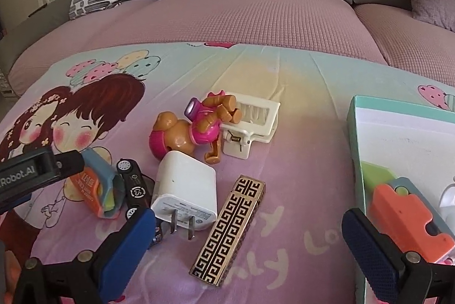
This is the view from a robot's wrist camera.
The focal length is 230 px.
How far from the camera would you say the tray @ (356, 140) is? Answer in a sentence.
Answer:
The tray @ (356, 140) is at a depth of 15.5 centimetres.
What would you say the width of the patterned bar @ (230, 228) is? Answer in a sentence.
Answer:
The physical width of the patterned bar @ (230, 228) comes out to 2.1 centimetres.
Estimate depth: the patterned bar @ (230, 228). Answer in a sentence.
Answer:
The patterned bar @ (230, 228) appears at a camera distance of 13.8 centimetres.
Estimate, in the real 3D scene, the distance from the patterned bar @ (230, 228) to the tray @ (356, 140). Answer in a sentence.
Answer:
A string stretched from the patterned bar @ (230, 228) to the tray @ (356, 140) would measure 11.0 centimetres.
